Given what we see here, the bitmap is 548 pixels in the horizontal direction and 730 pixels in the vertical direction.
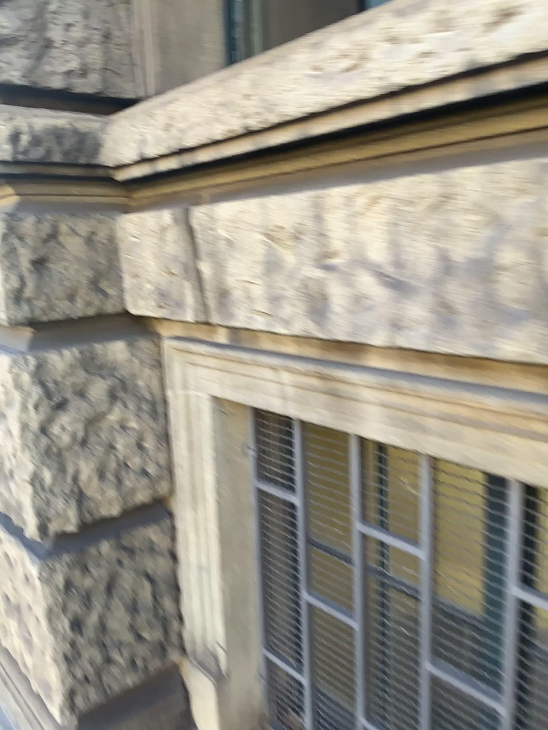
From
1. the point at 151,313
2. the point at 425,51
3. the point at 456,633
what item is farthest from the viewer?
the point at 151,313

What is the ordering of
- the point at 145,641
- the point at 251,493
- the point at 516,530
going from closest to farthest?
the point at 516,530, the point at 251,493, the point at 145,641

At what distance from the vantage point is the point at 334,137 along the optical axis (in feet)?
3.23

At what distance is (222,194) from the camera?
4.00ft

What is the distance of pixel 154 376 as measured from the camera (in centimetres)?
157

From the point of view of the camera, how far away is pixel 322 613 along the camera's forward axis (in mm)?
1455

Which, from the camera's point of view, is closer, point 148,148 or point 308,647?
point 148,148

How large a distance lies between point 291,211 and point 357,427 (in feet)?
1.32

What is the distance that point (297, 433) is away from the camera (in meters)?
1.38

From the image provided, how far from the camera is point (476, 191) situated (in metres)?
0.77

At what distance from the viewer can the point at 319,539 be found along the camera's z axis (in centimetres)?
143

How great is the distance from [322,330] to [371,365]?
0.10 m

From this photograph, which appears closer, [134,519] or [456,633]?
[456,633]

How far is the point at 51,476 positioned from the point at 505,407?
107 cm

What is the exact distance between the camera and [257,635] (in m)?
1.67

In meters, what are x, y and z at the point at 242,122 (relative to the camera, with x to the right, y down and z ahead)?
(-0.05, -0.41, 1.05)

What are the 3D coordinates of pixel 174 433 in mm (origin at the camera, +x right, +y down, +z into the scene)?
(-253, 197, 1559)

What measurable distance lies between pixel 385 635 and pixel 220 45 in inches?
58.3

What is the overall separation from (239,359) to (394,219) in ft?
1.72

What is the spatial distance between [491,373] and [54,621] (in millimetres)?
1242

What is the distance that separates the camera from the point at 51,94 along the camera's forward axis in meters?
1.38

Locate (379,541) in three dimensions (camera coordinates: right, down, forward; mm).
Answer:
(230, 399, 1310)
